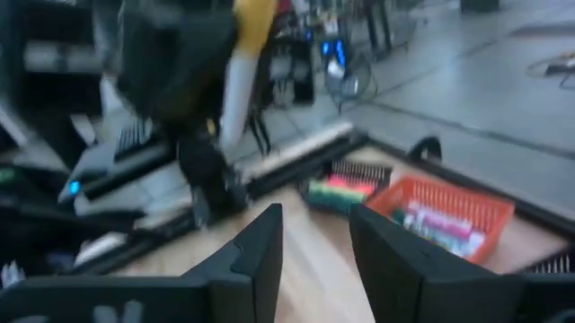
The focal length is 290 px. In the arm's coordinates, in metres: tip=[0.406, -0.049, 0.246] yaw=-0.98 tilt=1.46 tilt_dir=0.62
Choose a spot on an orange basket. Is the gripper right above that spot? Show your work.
Orange basket: pixel (483, 210)
Spot straight below the gripper: below the image
Gap right in the image ≈ 0.187 m
Gap up in the image ≈ 0.213 m
Image right, in the arm's axes = (cos(yaw), sin(yaw)) = (cos(-0.98), sin(-0.98)) = (0.557, -0.830)
Image up, in the arm's axes = (-sin(yaw), cos(yaw)) = (0.830, 0.557)
Move = gap right × image right + gap up × image up = 0.187 × (0.557, -0.830) + 0.213 × (0.830, 0.557) = (0.281, -0.037) m
Goal = tip + move = (0.406, -0.049) + (0.281, -0.037) = (0.687, -0.086) m
Length of the move = √(0.281² + (-0.037)²) = 0.283 m
Lined up (within 0.02 m)? 0.283 ≥ 0.02, so no
